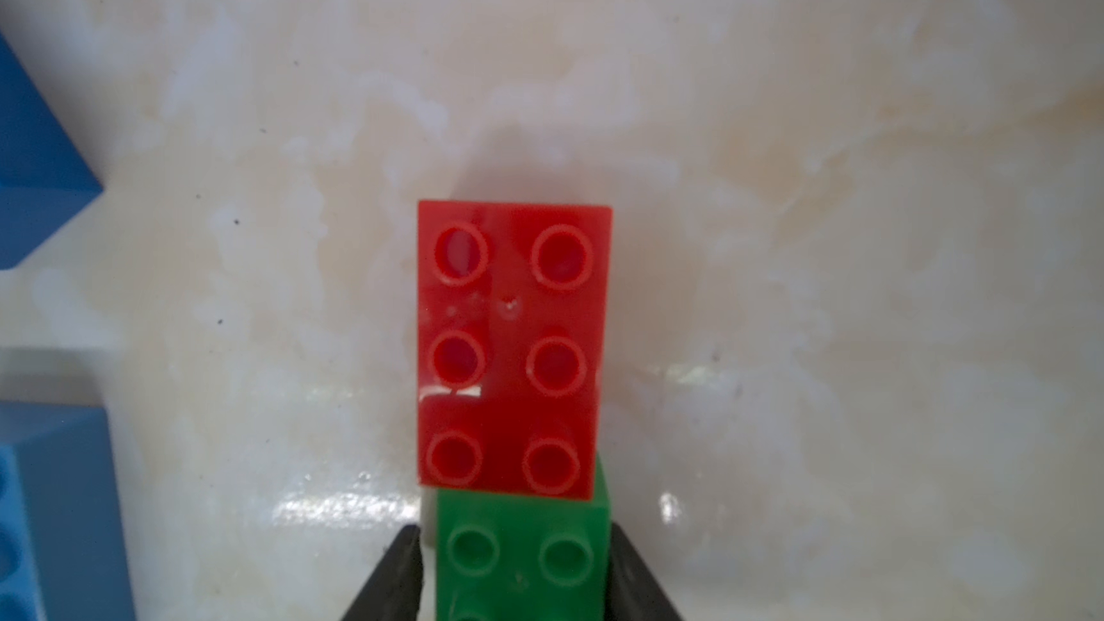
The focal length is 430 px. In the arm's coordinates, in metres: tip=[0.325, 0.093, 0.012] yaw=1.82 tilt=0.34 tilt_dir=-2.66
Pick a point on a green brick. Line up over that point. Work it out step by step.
Green brick: at (519, 600)
Going straight down, the gripper lands at: (512, 559)
Offset right in the image ≈ 0.003 m
Offset up in the image ≈ 0.005 m (measured parallel to the ground, though from here the point appears below the landing spot)
Image right, in the arm's axes = (cos(yaw), sin(yaw)) = (cos(1.82), sin(1.82)) = (-0.247, 0.969)
Image up, in the arm's axes = (-sin(yaw), cos(yaw)) = (-0.969, -0.247)
Move = offset right × image right + offset up × image up = 0.003 × (-0.247, 0.969) + 0.005 × (-0.969, -0.247) = (-0.006, 0.002) m
Target = tip + move = (0.325, 0.093) + (-0.006, 0.002) = (0.319, 0.095) m
Length of the move = √((-0.006)² + 0.002²) = 0.006 m
Lined up to begin with (within 0.02 m)? 0.006 < 0.02, so yes
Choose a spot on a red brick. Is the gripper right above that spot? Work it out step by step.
Red brick: at (514, 347)
Going straight down, the gripper lands at: (512, 559)
Offset right in the image ≈ 0.002 m
Offset up in the image ≈ 0.048 m
Image right, in the arm's axes = (cos(yaw), sin(yaw)) = (cos(1.82), sin(1.82)) = (-0.247, 0.969)
Image up, in the arm's axes = (-sin(yaw), cos(yaw)) = (-0.969, -0.247)
Move = offset right × image right + offset up × image up = 0.002 × (-0.247, 0.969) + 0.048 × (-0.969, -0.247) = (-0.047, -0.010) m
Target = tip + move = (0.325, 0.093) + (-0.047, -0.010) = (0.278, 0.083) m
Length of the move = √((-0.047)² + (-0.010)²) = 0.048 m
Lined up (within 0.02 m)? 0.048 ≥ 0.02, so no
